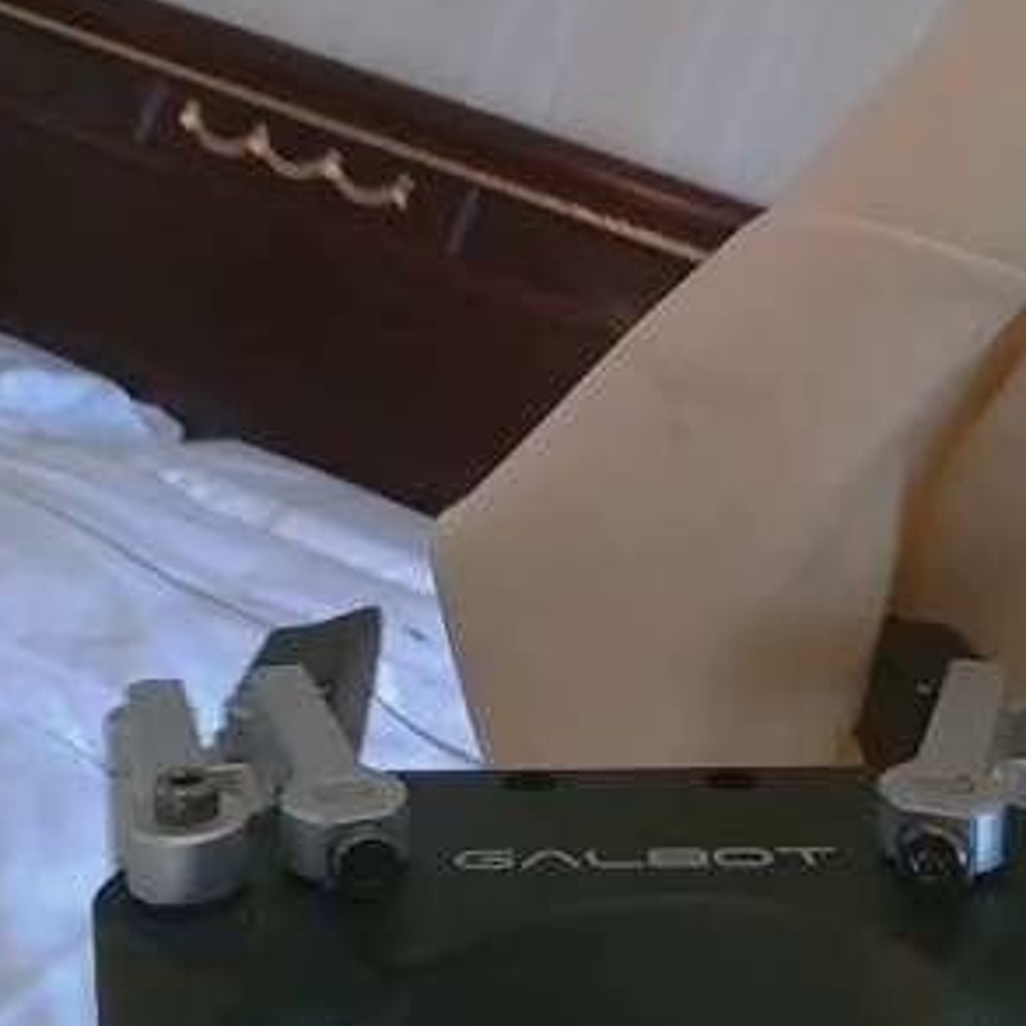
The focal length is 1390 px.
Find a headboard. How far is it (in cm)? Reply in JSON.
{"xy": [355, 271], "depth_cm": 185.9}
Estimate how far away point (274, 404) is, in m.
1.855
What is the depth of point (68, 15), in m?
1.971
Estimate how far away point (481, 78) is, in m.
1.908
